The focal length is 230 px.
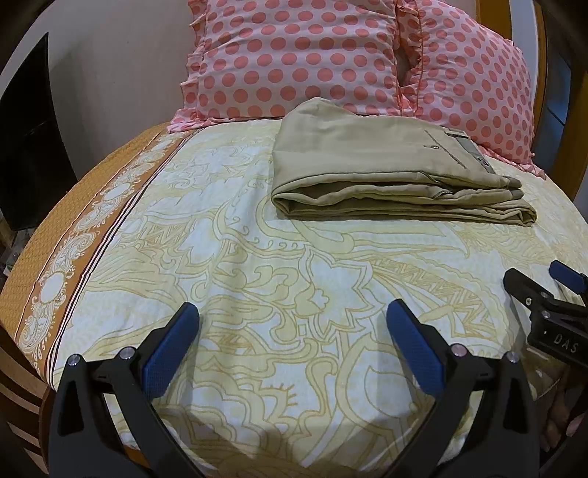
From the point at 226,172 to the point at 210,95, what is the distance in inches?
10.50

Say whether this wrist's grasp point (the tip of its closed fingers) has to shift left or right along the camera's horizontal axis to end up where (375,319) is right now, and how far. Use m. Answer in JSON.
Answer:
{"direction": "right", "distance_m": 0.043}

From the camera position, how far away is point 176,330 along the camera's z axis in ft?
0.271

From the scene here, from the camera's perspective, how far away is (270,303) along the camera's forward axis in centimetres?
11.8

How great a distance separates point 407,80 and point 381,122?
0.858ft

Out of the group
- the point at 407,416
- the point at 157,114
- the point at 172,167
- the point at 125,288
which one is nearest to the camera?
the point at 407,416

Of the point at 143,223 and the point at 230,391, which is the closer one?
the point at 230,391

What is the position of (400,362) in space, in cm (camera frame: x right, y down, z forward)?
(5.3, 6.0, 9.2)

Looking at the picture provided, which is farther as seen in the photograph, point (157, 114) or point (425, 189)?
point (157, 114)

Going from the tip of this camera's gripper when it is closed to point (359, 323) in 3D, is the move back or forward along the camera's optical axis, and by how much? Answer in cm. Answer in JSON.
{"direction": "back", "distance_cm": 2.2}

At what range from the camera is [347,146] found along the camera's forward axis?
22.3 cm

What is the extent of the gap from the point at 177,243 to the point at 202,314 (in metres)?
0.064

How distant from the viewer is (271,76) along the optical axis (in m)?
0.328

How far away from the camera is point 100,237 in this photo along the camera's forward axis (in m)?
0.161

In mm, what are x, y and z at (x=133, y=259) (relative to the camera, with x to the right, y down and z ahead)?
(-118, 13, 137)

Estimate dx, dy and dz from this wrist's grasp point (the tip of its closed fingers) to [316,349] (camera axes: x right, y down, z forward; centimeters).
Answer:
(1.1, 1.6, -3.2)

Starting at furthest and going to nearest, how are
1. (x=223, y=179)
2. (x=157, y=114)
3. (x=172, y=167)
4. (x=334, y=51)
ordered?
(x=157, y=114), (x=334, y=51), (x=172, y=167), (x=223, y=179)

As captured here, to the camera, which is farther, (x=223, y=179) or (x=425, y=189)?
(x=223, y=179)

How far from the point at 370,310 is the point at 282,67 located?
16.06 inches

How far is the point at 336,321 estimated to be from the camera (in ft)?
0.357

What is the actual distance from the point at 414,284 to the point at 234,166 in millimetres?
206

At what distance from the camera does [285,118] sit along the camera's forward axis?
0.269m

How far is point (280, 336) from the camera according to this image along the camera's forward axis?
10.3 cm

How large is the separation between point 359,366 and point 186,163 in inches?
11.09

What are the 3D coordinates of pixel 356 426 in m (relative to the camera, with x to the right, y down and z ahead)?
(0.027, 0.080, 0.070)

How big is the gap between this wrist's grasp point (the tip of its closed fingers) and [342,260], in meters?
0.039

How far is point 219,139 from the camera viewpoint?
11.98 inches
